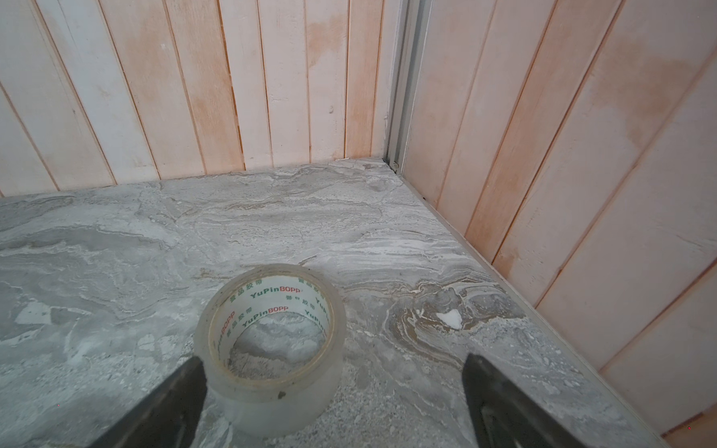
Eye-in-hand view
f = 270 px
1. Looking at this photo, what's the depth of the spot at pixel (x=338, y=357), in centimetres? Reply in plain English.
17.3 centimetres.
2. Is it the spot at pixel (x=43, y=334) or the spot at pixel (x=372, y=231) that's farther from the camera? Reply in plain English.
The spot at pixel (x=372, y=231) lies farther out.
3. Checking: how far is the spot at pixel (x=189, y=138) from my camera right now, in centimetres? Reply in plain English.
Around 39.2 centimetres.
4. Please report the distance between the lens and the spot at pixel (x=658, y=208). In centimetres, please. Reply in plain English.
20.3 centimetres, roughly.
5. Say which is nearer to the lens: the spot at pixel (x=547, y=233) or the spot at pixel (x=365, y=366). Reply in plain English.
The spot at pixel (x=365, y=366) is the nearer one.
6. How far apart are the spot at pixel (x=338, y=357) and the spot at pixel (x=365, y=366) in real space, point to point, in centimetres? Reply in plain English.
Roughly 4.7 centimetres.
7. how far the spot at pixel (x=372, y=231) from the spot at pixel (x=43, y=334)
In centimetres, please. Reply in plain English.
31.9 centimetres
